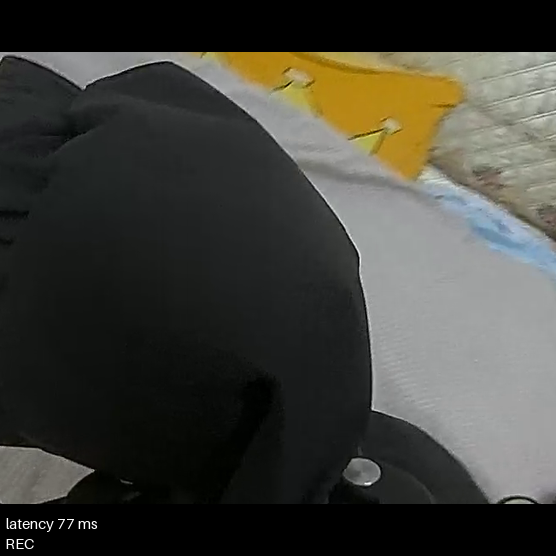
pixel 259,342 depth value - 8.0 centimetres
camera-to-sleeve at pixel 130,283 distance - 7.3 centimetres
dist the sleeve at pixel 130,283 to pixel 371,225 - 58.1 centimetres
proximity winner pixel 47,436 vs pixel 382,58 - pixel 47,436
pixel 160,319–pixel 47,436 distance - 2.8 centimetres
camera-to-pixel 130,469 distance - 7.9 centimetres
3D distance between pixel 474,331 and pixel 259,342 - 53.9 centimetres
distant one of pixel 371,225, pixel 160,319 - pixel 371,225
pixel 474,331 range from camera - 56.6 centimetres
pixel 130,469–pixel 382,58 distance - 96.3 centimetres
